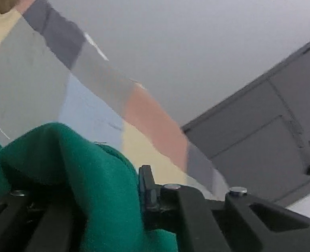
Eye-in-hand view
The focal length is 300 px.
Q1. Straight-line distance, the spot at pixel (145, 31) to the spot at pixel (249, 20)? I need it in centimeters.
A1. 65.4

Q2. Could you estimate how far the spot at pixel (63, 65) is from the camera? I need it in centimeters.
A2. 63.0

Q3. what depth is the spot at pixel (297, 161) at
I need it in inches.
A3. 59.9

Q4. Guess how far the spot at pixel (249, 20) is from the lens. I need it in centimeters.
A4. 170.4

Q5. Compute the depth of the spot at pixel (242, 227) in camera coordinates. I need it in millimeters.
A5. 83

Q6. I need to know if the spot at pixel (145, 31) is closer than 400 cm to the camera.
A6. yep

